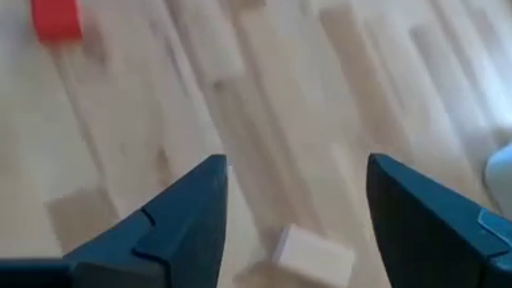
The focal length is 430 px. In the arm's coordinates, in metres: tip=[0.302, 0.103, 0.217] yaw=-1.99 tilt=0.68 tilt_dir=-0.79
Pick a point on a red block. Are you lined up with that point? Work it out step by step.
Red block: at (57, 25)
Where the gripper would land if lowered vertically: (188, 200)
Error right in the image ≈ -0.100 m
Error up in the image ≈ 0.116 m
Image right, in the arm's axes = (cos(yaw), sin(yaw)) = (cos(-1.99), sin(-1.99)) = (-0.407, -0.913)
Image up, in the arm's axes = (-sin(yaw), cos(yaw)) = (0.913, -0.407)
Move = error right · image right + error up · image up = -0.100 · (-0.407, -0.913) + 0.116 · (0.913, -0.407) = (0.147, 0.044) m
Target = tip + move = (0.302, 0.103) + (0.147, 0.044) = (0.449, 0.147) m
Length of the move = √(0.147² + 0.044²) = 0.153 m
Lined up (within 0.02 m)? 0.153 ≥ 0.02, so no
